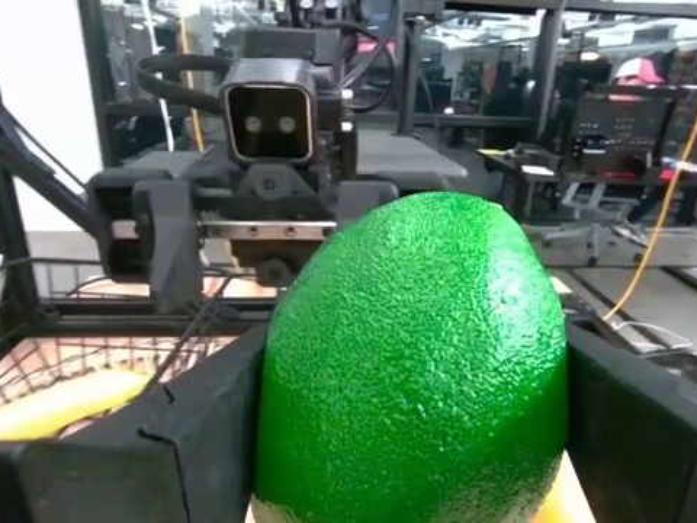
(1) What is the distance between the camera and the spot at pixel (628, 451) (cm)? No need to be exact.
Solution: I'd say 7 centimeters.
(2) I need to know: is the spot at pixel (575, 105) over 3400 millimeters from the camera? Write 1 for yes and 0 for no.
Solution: 0
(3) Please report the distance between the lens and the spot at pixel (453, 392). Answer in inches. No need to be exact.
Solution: 3 inches from the camera.
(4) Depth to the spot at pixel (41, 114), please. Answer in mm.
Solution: The spot at pixel (41, 114) sits about 2988 millimeters away.
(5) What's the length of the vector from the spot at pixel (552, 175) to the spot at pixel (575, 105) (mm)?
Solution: 320 millimeters
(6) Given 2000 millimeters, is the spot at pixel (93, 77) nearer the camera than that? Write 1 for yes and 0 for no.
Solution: 0
